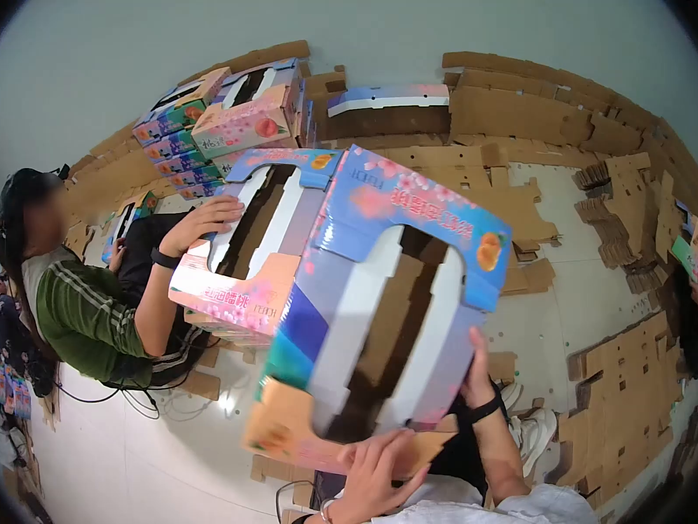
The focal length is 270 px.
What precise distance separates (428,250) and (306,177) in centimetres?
27.6

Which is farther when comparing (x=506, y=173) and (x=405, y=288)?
(x=506, y=173)

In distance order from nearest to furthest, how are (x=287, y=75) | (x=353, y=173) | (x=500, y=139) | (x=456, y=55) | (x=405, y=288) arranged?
1. (x=353, y=173)
2. (x=405, y=288)
3. (x=287, y=75)
4. (x=456, y=55)
5. (x=500, y=139)

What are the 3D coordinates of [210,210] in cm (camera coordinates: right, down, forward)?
(-26.0, -9.6, 44.9)

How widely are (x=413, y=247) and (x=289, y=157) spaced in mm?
342

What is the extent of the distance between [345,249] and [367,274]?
3.7 centimetres

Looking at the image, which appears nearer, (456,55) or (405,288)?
(405,288)

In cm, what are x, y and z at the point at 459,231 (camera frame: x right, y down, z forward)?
(13.7, -3.8, 30.9)

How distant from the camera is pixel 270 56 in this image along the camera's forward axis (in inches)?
30.91

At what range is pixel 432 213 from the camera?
0.305 metres

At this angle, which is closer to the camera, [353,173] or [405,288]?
[353,173]

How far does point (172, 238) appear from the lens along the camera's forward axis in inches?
17.30

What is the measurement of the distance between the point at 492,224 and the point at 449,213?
0.071 m

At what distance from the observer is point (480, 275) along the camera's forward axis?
308 millimetres

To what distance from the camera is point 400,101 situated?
85.5 centimetres

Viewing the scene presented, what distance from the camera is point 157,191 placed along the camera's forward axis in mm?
1223

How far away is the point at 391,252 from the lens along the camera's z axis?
0.979 feet

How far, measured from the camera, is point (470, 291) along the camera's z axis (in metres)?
0.302

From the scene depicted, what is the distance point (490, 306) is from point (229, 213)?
1.531 feet

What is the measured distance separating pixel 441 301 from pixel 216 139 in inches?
23.96

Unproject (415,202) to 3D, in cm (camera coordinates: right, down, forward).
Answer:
(7.8, -6.9, 30.2)

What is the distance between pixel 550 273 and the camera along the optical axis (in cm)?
71.2

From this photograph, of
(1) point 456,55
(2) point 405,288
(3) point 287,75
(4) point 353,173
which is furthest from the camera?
(1) point 456,55
